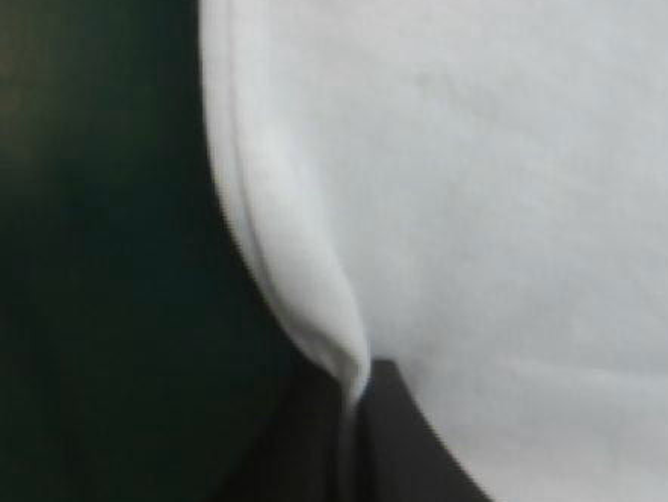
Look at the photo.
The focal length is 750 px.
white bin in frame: no
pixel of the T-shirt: (549, 121)
